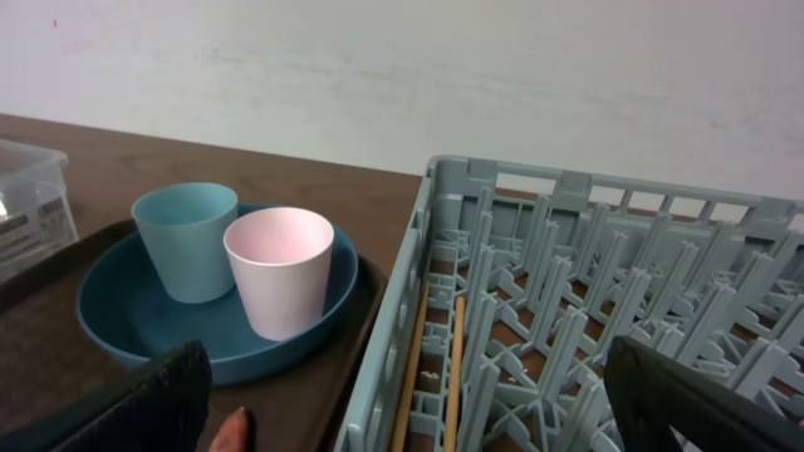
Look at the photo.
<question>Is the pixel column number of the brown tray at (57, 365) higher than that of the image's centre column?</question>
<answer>no</answer>
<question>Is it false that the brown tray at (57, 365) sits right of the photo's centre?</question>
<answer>yes</answer>
